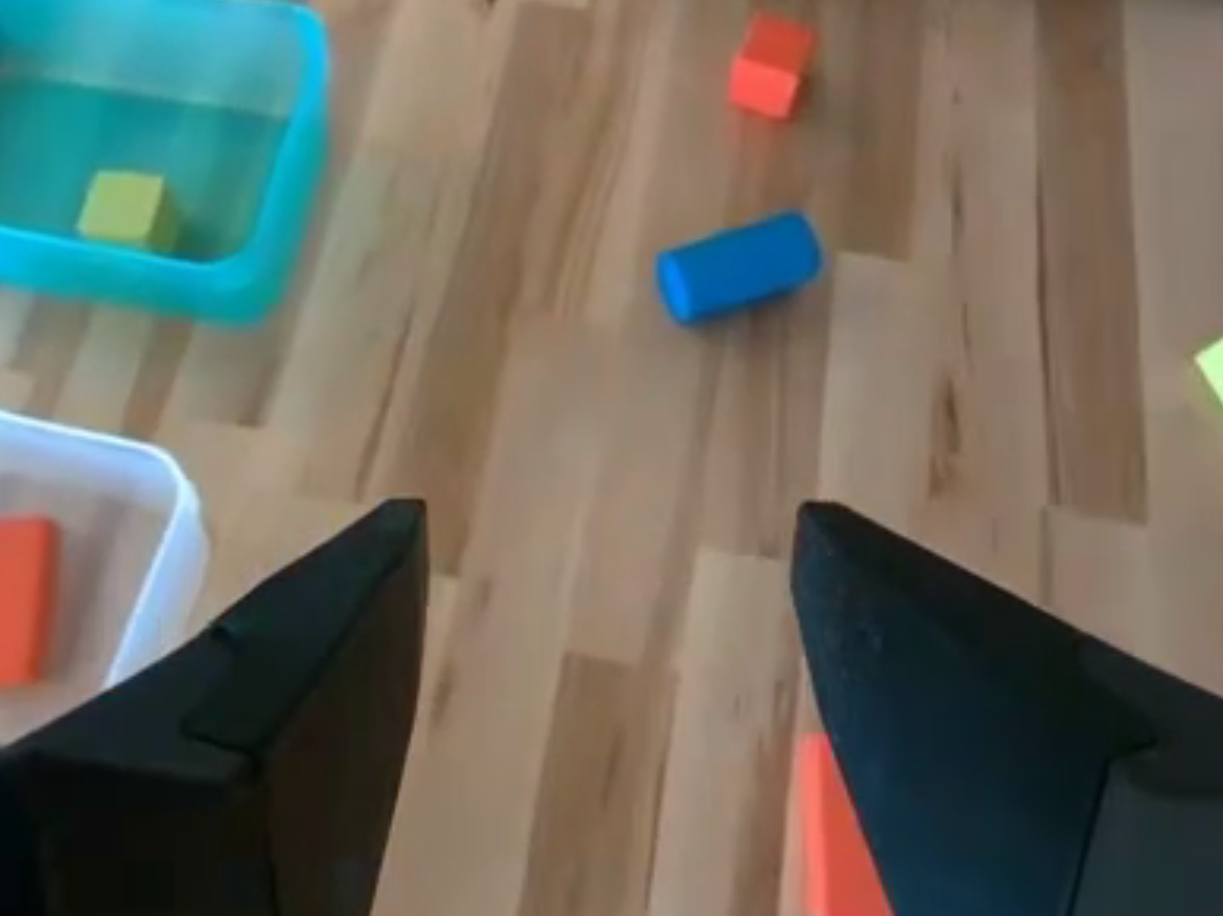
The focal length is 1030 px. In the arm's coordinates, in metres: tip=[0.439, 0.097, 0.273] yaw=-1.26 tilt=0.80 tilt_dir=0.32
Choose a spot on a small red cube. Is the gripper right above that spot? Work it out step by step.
Small red cube: pixel (775, 64)
Where the gripper would land: (576, 773)
Error right in the image ≈ 0.091 m
Error up in the image ≈ 0.291 m
Image right, in the arm's axes = (cos(yaw), sin(yaw)) = (cos(-1.26), sin(-1.26)) = (0.306, -0.952)
Image up, in the arm's axes = (-sin(yaw), cos(yaw)) = (0.952, 0.306)
Move = error right * image right + error up * image up = 0.091 * (0.306, -0.952) + 0.291 * (0.952, 0.306) = (0.305, 0.002) m
New position = tip + move = (0.439, 0.097) + (0.305, 0.002) = (0.744, 0.099) m
Distance to move = sqrt(0.305^2 + 0.002^2) = 0.305 m
Lined up (within 0.02 m)? 0.305 >= 0.02, so no
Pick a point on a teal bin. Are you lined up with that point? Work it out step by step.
Teal bin: pixel (260, 55)
Where the gripper would land: (576, 773)
Error right in the image ≈ -0.134 m
Error up in the image ≈ 0.288 m
Image right, in the arm's axes = (cos(yaw), sin(yaw)) = (cos(-1.26), sin(-1.26)) = (0.306, -0.952)
Image up, in the arm's axes = (-sin(yaw), cos(yaw)) = (0.952, 0.306)
Move = error right * image right + error up * image up = -0.134 * (0.306, -0.952) + 0.288 * (0.952, 0.306) = (0.233, 0.216) m
New position = tip + move = (0.439, 0.097) + (0.233, 0.216) = (0.672, 0.313) m
Distance to move = sqrt(0.233^2 + 0.216^2) = 0.318 m
Lined up (within 0.02 m)? 0.318 >= 0.02, so no
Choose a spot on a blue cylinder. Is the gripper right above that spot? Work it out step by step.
Blue cylinder: pixel (737, 266)
Where the gripper would land: (576, 773)
Error right in the image ≈ 0.067 m
Error up in the image ≈ 0.190 m
Image right, in the arm's axes = (cos(yaw), sin(yaw)) = (cos(-1.26), sin(-1.26)) = (0.306, -0.952)
Image up, in the arm's axes = (-sin(yaw), cos(yaw)) = (0.952, 0.306)
Move = error right * image right + error up * image up = 0.067 * (0.306, -0.952) + 0.190 * (0.952, 0.306) = (0.201, -0.006) m
New position = tip + move = (0.439, 0.097) + (0.201, -0.006) = (0.640, 0.091) m
Distance to move = sqrt(0.201^2 + (-0.006)^2) = 0.201 m
Lined up (within 0.02 m)? 0.201 >= 0.02, so no
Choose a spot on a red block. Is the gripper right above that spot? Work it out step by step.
Red block: pixel (1, 598)
Where the gripper would land: (576, 773)
Error right in the image ≈ -0.208 m
Error up in the image ≈ 0.056 m
Image right, in the arm's axes = (cos(yaw), sin(yaw)) = (cos(-1.26), sin(-1.26)) = (0.306, -0.952)
Image up, in the arm's axes = (-sin(yaw), cos(yaw)) = (0.952, 0.306)
Move = error right * image right + error up * image up = -0.208 * (0.306, -0.952) + 0.056 * (0.952, 0.306) = (-0.010, 0.215) m
New position = tip + move = (0.439, 0.097) + (-0.010, 0.215) = (0.429, 0.312) m
Distance to move = sqrt((-0.010)^2 + 0.215^2) = 0.215 m
Lined up (within 0.02 m)? 0.215 >= 0.02, so no
